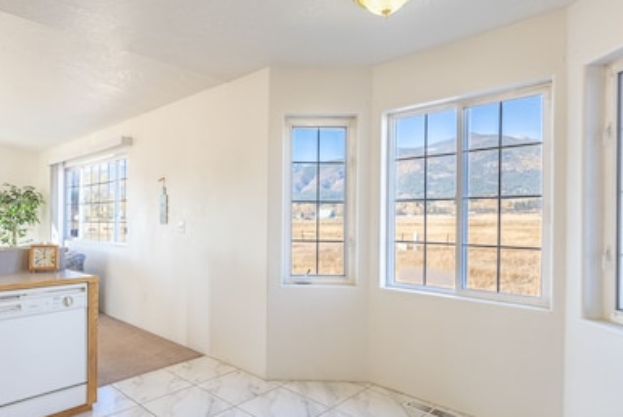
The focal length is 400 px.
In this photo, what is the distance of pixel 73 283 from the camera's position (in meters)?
2.31

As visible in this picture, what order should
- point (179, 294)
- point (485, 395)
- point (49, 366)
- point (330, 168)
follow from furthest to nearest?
point (179, 294) → point (330, 168) → point (485, 395) → point (49, 366)

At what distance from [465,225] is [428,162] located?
0.50 metres

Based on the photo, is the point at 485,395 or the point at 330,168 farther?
the point at 330,168

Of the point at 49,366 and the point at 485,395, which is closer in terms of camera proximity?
the point at 49,366

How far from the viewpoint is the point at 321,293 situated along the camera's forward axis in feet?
10.2

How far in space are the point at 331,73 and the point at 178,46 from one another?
115 centimetres

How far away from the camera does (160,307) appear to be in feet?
13.3

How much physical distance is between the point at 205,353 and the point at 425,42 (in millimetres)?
3007

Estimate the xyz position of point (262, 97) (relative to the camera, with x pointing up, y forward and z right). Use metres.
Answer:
(0.86, 3.14, -0.41)

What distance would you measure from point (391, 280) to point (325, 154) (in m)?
1.08

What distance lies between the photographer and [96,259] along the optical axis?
5.01m

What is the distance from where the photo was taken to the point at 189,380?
2948 mm

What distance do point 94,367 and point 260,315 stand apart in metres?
1.24

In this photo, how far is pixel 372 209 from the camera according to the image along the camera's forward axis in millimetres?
3125

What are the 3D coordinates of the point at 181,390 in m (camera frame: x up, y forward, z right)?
(-1.32, 2.77, -0.96)

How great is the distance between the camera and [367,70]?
315 cm

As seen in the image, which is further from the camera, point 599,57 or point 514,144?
point 514,144

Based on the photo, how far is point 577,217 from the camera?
2391 mm

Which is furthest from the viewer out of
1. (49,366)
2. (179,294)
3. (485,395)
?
(179,294)

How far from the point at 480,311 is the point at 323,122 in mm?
1704

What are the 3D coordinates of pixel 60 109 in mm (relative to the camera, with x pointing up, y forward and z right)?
(1126, 4195, -2856)

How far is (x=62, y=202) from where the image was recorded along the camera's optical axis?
19.1 ft
